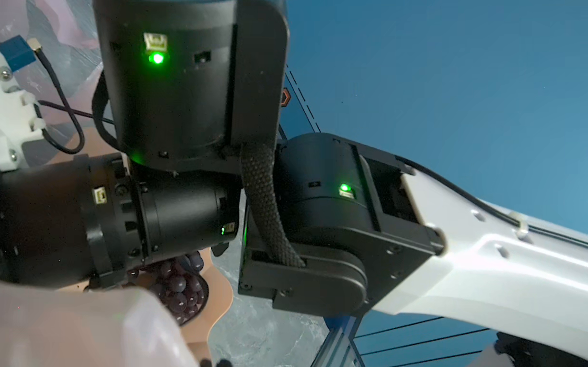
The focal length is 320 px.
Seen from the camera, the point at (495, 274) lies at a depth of 160 millimetres.
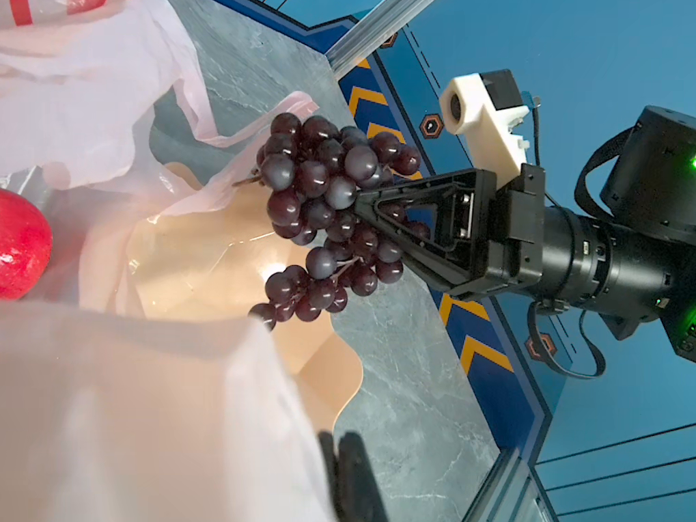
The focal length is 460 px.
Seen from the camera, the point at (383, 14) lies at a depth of 818 millimetres.
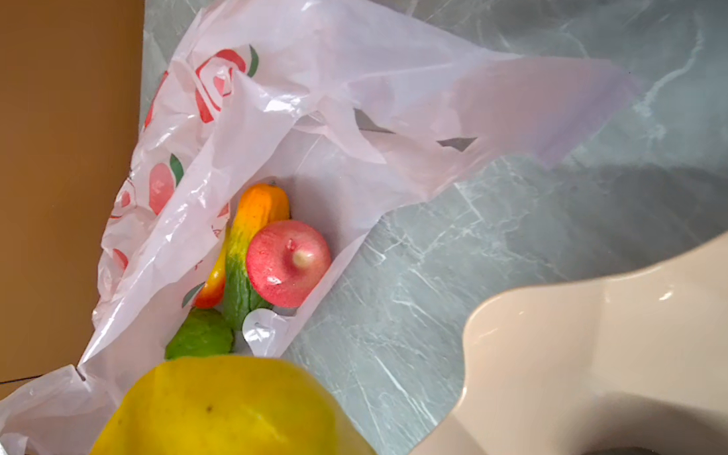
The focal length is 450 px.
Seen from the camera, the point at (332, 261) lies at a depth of 348 millimetres.
